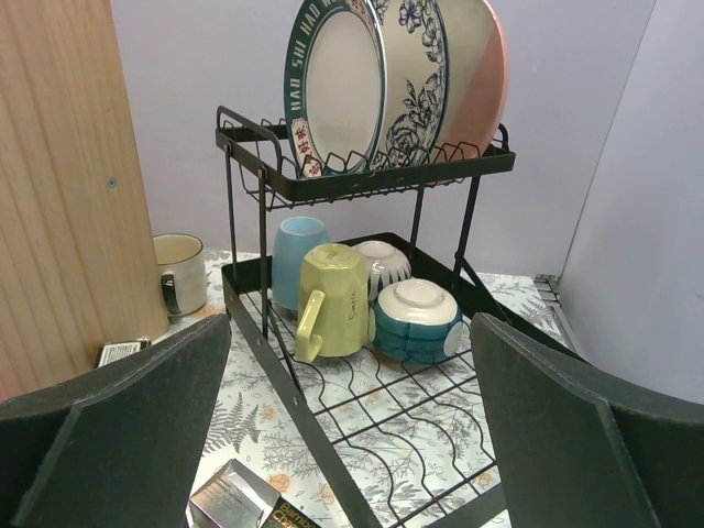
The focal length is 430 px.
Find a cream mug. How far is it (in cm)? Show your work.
Position in the image: (179, 252)
Edges: (176, 234), (190, 312)
Apparent size = sqrt((190 - 176)^2 + (312 - 234)^2) = 79 px
True size: about 11.4 cm
Distance = focal length * true size / apparent size = 430 * 11.4 / 79 = 62.1 cm
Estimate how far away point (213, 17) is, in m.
0.596
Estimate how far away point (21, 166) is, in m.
0.349
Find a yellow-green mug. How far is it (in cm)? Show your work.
Position in the image: (333, 310)
Edges: (331, 243), (331, 356)
Apparent size = 356 - 243 = 113 px
True size: about 12.6 cm
Distance = focal length * true size / apparent size = 430 * 12.6 / 113 = 47.9 cm
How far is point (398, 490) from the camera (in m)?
0.379
